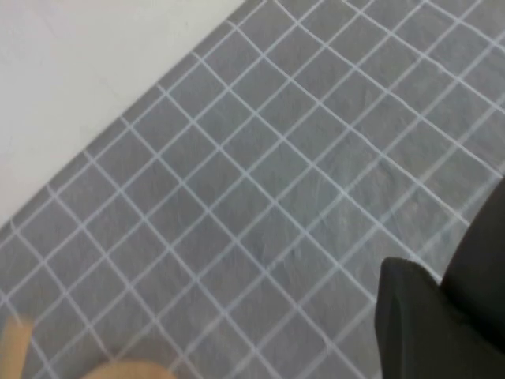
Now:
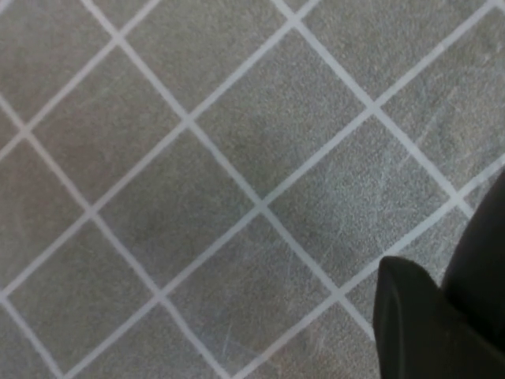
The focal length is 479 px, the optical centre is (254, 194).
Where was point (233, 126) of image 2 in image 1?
[279, 194]
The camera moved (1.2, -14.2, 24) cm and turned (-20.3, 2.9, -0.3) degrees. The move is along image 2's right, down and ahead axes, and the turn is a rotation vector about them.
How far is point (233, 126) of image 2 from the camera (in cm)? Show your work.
In image 1: (279, 194)
Lens distortion: small
Without the rotation = (279, 194) rotated by (20.3, -2.9, 0.3) degrees = (256, 17)
Shift in y = 17 - 126 = -109 px
Pixels from centre = 17 - 194 = -177 px
Depth = (focal length · move down - pixels from centre · move ahead) / shift = (479 · (-14.2) - (-177) · 24) / (-109) = (-6801.8 - (-4248)) / (-109) = -2553.8 / (-109) = 23.4 cm
